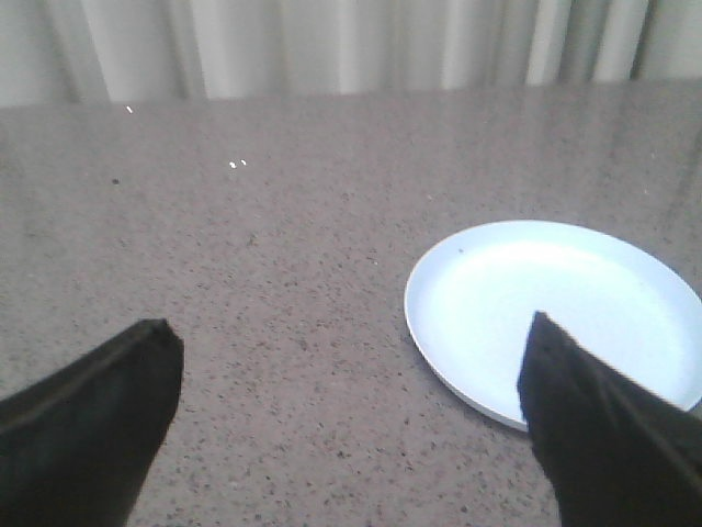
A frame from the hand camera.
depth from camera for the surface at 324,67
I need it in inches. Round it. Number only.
27
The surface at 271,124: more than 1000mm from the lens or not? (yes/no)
No.
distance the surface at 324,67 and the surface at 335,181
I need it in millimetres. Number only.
234
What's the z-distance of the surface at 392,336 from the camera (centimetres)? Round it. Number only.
36
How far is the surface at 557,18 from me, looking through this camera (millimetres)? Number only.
641
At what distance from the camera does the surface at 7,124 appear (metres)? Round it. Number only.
0.66
